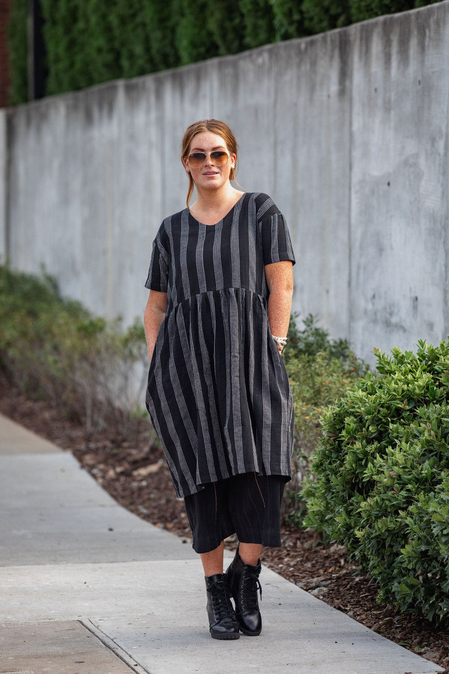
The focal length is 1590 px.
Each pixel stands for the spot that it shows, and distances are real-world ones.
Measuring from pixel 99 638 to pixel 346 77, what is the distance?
14.4ft

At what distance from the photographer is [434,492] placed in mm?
5470

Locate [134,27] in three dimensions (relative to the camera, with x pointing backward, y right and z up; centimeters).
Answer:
(-1557, -88, 304)

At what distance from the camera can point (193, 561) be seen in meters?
7.73

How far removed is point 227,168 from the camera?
6.01m

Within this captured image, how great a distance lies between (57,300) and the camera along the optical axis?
16.9m

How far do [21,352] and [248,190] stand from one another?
472 cm

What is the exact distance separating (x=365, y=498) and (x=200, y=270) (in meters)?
1.16

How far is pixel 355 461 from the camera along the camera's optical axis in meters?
6.20

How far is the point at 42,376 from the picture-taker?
14714 millimetres

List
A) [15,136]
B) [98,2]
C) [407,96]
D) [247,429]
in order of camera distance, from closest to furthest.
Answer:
[247,429] → [407,96] → [98,2] → [15,136]

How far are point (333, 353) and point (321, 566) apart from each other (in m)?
1.72

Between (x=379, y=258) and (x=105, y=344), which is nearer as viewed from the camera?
(x=379, y=258)

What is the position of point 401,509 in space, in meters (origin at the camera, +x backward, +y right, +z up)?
(-5.82, 0.65, -0.63)

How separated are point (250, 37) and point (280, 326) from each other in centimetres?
618

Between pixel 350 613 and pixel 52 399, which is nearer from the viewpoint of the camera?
pixel 350 613

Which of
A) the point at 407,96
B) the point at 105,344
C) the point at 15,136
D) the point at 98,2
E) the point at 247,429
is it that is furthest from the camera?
the point at 15,136

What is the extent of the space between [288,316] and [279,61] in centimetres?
466

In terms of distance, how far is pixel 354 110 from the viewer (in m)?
8.96

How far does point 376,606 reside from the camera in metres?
6.46

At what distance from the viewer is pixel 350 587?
22.6 feet

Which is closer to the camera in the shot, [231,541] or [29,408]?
[231,541]

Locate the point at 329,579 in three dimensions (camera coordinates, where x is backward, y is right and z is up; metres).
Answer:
(-7.17, 0.48, -1.10)
